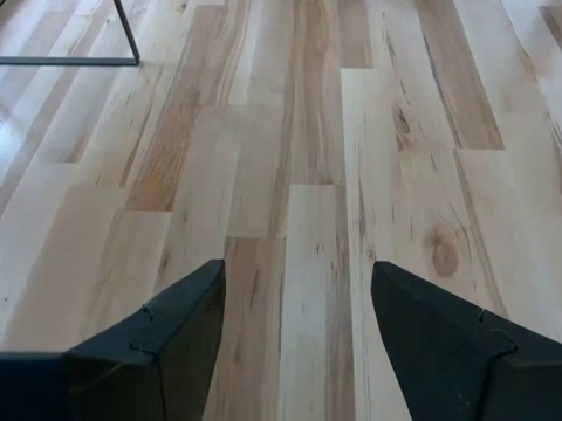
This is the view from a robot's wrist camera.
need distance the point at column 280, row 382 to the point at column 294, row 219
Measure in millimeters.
112 millimeters.
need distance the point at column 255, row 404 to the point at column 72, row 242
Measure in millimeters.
173 millimeters.
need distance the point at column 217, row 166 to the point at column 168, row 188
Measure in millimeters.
43 millimeters.
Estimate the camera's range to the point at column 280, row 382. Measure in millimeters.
220 millimeters.
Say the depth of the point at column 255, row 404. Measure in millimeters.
214 millimeters.
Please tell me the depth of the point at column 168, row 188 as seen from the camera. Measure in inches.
11.7 inches.
